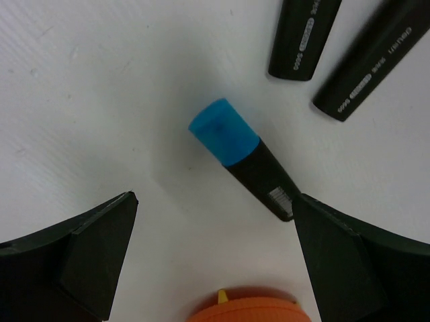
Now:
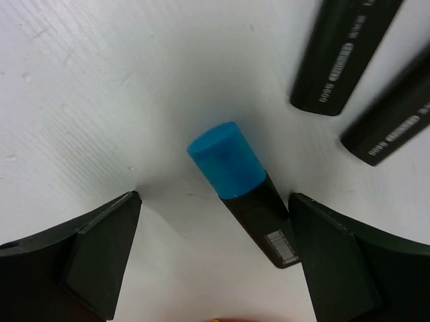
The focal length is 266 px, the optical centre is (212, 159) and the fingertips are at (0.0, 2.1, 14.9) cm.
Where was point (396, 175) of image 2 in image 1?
[361, 130]
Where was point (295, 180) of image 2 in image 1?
[279, 143]
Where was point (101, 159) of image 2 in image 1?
[105, 145]
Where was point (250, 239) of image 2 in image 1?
[254, 199]
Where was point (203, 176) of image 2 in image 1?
[205, 148]
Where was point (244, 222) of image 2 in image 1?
[247, 183]
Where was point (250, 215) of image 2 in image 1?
[252, 175]
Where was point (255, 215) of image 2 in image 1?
[257, 174]
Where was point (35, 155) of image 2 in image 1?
[43, 148]
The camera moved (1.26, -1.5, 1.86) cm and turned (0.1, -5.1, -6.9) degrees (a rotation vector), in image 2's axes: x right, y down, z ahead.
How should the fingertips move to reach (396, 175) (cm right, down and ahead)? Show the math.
Match in image 1: (361, 130)
Lens distortion: small
Corrected for the turn = (361, 130) rotated by (-0.1, 5.1, 6.9) degrees = (396, 149)
Parallax in y = 149 − 175 = -26 px
Pixels from centre = 149 − 159 = -10 px
Depth = (focal length × move down − pixels from centre × move ahead) ÷ parallax = (266 × (-1.5) − (-10) × 1.86) ÷ (-26) = (-399 − (-18.6)) ÷ (-26) = -380.4 ÷ (-26) = 14.6 cm
Right of the camera = (x − centre x) × depth ÷ focal length = (396 − 212) × 14.6 ÷ 266 = 10.1 cm
Down from the camera = (y − centre y) × depth ÷ focal length = (175 − 159) × 14.6 ÷ 266 = 0.9 cm
Offset = (right, down, depth) − fingertips = (10.1, 0.9, 14.6) − (0.0, 2.1, 14.9) = (10.1, -1.2, -0.3) cm
Between the fingers? no
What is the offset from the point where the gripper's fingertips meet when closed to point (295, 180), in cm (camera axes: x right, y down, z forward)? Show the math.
Match in image 1: (279, 143)
Lens distortion: small
Corrected for the turn = (279, 143) rotated by (-0.1, 5.1, 6.9) degrees = (306, 153)
Parallax in y = 153 − 180 = -27 px
Pixels from centre = 153 − 159 = -6 px
Depth = (focal length × move down − pixels from centre × move ahead) ÷ parallax = (266 × (-1.5) − (-6) × 1.86) ÷ (-27) = (-399 − (-11.16)) ÷ (-27) = -387.84 ÷ (-27) = 14.4 cm
Right of the camera = (x − centre x) × depth ÷ focal length = (295 − 212) × 14.4 ÷ 266 = 4.5 cm
Down from the camera = (y − centre y) × depth ÷ focal length = (180 − 159) × 14.4 ÷ 266 = 1.1 cm
Offset = (right, down, depth) − fingertips = (4.5, 1.1, 14.4) − (0.0, 2.1, 14.9) = (4.5, -1.0, -0.5) cm
Between the fingers? maybe
